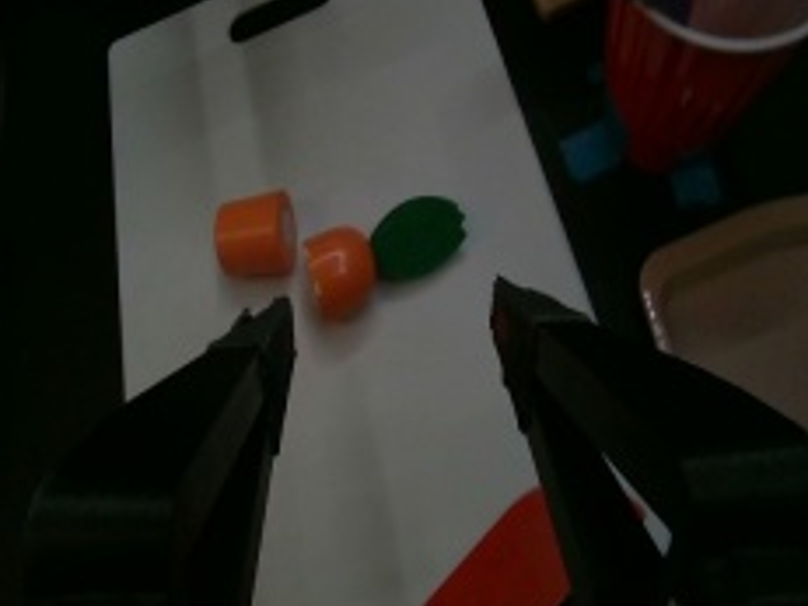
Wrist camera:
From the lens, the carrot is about 303mm away.
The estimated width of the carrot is 37mm.
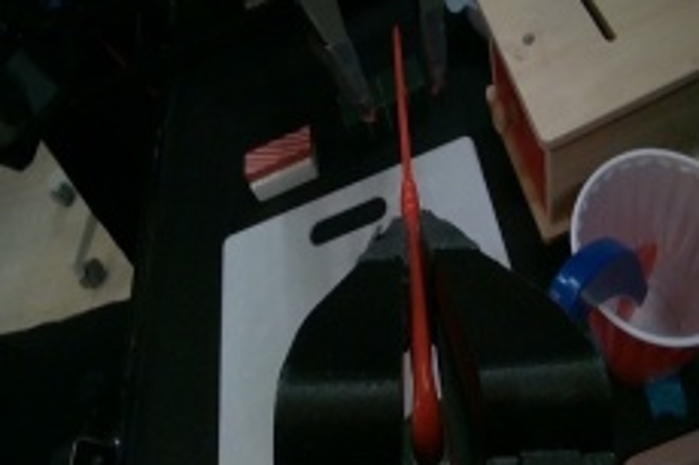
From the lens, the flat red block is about 516mm away.
